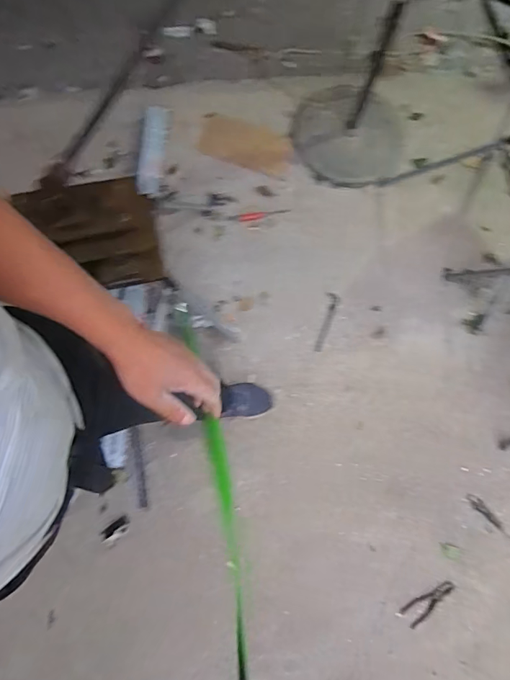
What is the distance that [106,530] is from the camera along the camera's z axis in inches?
49.53

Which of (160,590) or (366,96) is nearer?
(160,590)

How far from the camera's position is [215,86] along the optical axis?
1.697 metres

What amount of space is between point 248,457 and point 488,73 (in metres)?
1.889

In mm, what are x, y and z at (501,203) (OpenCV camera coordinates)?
(944, -522, 1626)

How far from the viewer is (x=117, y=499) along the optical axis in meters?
1.294

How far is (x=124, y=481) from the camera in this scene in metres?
1.304

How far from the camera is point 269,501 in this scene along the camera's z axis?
132.9 cm

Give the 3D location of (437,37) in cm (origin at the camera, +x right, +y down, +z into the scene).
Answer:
(79.2, -131.4, 184.3)

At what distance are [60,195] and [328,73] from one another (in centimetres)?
128.1

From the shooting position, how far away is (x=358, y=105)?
1.640m

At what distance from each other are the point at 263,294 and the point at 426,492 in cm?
84.5

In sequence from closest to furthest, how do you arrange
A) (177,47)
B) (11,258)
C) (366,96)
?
1. (11,258)
2. (366,96)
3. (177,47)

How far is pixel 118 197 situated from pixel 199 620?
1.208 m

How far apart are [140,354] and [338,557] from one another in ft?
3.693

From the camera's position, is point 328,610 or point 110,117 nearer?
point 328,610

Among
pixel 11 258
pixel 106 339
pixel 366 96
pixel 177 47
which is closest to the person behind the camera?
pixel 11 258

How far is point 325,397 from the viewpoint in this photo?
141.9 centimetres

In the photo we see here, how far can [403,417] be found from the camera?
1.420m

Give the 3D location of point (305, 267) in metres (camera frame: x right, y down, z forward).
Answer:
(0.187, -0.266, 1.561)

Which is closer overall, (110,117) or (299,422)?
(299,422)

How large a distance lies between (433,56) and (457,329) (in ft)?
4.134

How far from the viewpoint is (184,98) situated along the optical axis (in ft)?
5.532
